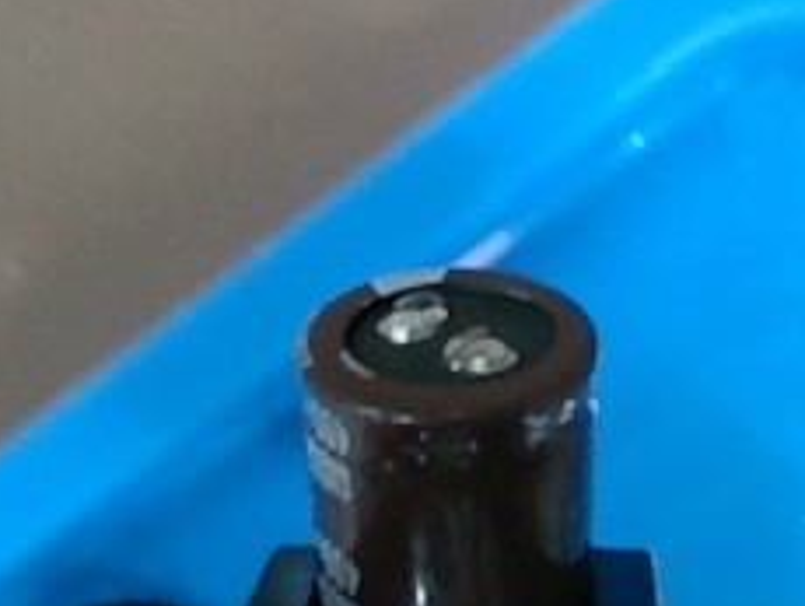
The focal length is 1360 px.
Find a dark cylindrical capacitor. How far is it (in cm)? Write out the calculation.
Location: (446, 586)
Edge pixels: (316, 579), (593, 579)
Span in the image = 593 − 316 = 277 px
Real span ≈ 2.8 cm
Depth = focal length × real span / span in the image = 1360 × 2.8 / 277 = 13.7 cm
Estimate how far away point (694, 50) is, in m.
0.17
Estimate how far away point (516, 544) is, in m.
0.13
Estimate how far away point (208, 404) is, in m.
0.19
